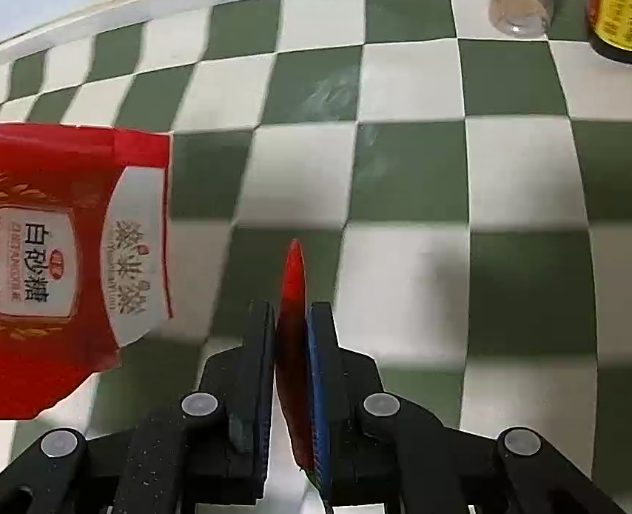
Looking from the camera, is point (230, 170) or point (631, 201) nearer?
point (631, 201)

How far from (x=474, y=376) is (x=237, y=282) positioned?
15.1 centimetres

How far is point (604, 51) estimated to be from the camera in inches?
10.73

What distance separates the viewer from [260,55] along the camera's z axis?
360mm

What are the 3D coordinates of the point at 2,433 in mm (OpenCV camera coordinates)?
(-240, 147, 279)

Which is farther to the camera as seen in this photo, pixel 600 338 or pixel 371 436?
pixel 600 338

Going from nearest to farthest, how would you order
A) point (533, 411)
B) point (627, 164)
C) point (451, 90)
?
point (533, 411) < point (627, 164) < point (451, 90)

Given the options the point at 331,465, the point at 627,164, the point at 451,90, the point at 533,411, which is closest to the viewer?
the point at 331,465

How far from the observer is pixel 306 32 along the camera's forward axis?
35.7 cm

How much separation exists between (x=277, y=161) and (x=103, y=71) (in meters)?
0.256

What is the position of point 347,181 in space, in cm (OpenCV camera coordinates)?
(2.0, -4.8, 29.2)

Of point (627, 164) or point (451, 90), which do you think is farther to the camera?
point (451, 90)

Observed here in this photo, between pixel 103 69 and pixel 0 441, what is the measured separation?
37.5cm

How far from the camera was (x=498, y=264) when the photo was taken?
247 millimetres

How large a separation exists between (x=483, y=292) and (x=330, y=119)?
0.160 m

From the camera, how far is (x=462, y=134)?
0.284 meters

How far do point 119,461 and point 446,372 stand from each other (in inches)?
7.64

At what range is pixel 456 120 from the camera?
0.290 m

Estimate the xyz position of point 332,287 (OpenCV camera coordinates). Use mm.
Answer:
(10, 18, 267)

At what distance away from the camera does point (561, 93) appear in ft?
0.908

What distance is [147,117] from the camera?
369mm

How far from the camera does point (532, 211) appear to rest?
0.253 m

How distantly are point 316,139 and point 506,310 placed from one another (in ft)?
0.559
